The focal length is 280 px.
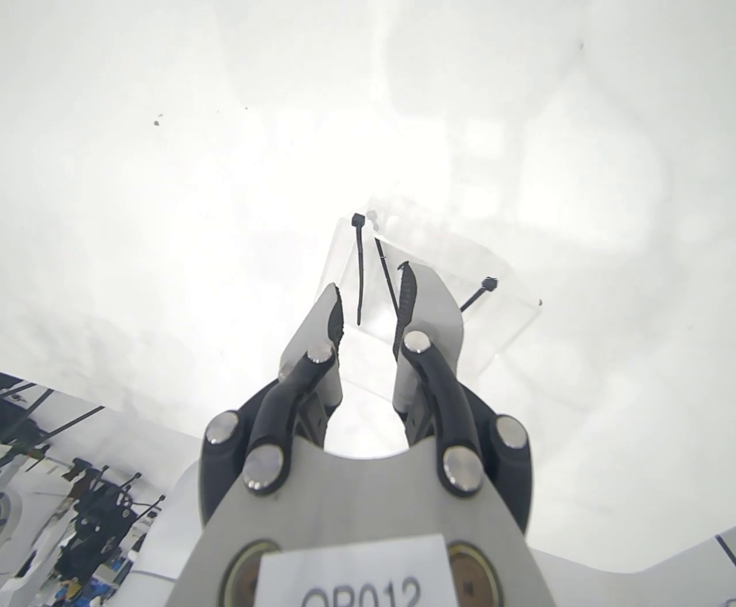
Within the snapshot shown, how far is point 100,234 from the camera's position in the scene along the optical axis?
200mm

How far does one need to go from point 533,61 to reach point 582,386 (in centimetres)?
17.9

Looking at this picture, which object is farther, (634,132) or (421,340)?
(634,132)

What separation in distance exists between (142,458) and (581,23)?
4.030 meters

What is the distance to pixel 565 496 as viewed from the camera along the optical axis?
218 millimetres

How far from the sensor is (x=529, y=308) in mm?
149

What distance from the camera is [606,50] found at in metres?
0.093

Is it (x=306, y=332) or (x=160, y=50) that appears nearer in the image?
(x=306, y=332)

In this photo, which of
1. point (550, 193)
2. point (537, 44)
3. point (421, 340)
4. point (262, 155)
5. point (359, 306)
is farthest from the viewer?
point (359, 306)

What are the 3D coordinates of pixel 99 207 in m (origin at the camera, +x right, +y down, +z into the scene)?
(-0.200, -0.060, 0.185)

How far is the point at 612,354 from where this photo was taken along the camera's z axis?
15.1cm

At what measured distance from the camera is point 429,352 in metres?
0.073

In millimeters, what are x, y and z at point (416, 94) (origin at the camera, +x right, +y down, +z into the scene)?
(19, -84, 112)

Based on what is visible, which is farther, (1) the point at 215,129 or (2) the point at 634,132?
(1) the point at 215,129

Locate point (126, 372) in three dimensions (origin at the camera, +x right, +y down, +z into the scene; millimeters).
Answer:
(-291, 99, 299)

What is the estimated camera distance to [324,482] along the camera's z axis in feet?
0.197

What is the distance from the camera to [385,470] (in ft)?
0.202

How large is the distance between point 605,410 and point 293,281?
224 millimetres

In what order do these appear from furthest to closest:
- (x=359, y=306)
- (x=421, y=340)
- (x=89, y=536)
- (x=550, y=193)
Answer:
(x=89, y=536) → (x=359, y=306) → (x=550, y=193) → (x=421, y=340)

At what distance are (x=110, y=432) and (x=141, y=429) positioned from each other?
581mm

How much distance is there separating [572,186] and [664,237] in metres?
0.048

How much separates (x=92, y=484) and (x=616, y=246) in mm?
5245

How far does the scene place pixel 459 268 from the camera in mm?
147
